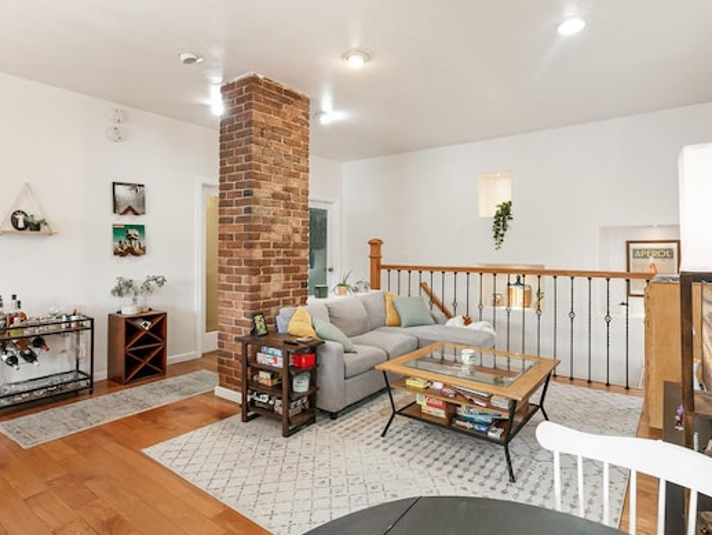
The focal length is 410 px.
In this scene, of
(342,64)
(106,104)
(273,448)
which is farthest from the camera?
(106,104)

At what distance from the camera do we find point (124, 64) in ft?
10.5

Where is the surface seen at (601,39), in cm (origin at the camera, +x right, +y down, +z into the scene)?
(165, -153, 264)

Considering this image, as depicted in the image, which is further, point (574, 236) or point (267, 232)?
point (574, 236)

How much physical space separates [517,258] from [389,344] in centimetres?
236

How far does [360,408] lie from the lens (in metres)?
3.27

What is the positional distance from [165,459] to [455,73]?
134 inches

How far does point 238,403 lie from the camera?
11.1ft

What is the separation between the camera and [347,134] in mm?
5102

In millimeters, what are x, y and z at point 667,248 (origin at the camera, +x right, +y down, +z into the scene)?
(3414, -203, 4297)

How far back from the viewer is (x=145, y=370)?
4.14 metres

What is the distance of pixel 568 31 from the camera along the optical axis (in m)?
2.53

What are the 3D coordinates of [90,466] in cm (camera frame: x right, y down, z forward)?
(-153, 115, 245)

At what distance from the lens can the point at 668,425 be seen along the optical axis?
1.58m

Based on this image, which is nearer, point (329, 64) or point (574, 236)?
point (329, 64)

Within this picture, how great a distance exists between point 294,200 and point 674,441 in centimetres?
304

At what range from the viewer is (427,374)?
259cm

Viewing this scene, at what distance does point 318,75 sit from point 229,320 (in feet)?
7.02

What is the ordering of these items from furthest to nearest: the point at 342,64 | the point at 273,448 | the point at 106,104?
the point at 106,104
the point at 342,64
the point at 273,448

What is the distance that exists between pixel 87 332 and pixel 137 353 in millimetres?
466

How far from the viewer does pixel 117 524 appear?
195cm

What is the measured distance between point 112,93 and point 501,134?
13.8 feet
